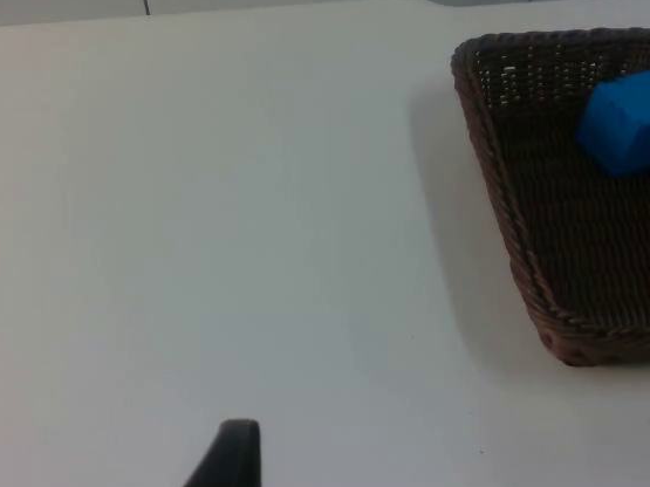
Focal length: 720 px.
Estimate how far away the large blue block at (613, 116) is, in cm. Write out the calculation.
True span ≈ 6.8 cm
Edge pixels: (613, 80), (613, 173)
Apparent span = 173 - 80 = 93 px
Distance = focal length × true span / apparent span = 720 × 6.8 / 93 = 52.6 cm
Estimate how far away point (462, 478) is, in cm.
41.2
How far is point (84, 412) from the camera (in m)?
0.447
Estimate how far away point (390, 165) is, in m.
0.580
